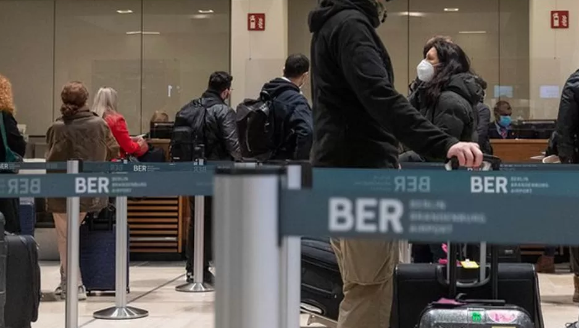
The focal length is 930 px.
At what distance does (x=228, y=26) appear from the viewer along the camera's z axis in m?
11.6

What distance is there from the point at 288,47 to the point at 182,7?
55.8 inches

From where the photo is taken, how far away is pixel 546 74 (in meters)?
10.4

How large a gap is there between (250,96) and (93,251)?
12.0 feet

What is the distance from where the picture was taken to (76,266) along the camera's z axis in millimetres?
5408

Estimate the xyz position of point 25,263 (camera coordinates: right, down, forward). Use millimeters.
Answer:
(-1521, 575, 5441)

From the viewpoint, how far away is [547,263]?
8.34 meters

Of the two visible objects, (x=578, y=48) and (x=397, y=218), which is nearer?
(x=397, y=218)

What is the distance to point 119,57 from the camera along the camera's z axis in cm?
1179

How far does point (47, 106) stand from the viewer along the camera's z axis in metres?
12.0

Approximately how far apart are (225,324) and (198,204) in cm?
601

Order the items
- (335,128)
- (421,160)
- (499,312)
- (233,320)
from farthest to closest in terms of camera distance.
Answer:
(421,160), (335,128), (499,312), (233,320)

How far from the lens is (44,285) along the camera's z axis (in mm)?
7926

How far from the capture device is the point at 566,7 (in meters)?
10.5

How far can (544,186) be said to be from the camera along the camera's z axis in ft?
10.5

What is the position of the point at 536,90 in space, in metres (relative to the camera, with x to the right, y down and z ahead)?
(2.84, -0.84, 10.49)

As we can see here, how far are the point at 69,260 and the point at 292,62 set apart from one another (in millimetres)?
1879

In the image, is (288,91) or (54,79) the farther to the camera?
(54,79)

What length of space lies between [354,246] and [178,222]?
20.9ft

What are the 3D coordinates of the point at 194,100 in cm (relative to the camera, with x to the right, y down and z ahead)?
(-78, -52, 769)

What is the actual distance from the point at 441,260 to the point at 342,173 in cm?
54

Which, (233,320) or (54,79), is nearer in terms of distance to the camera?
(233,320)

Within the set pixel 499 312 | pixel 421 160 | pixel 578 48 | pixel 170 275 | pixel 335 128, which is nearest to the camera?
pixel 499 312
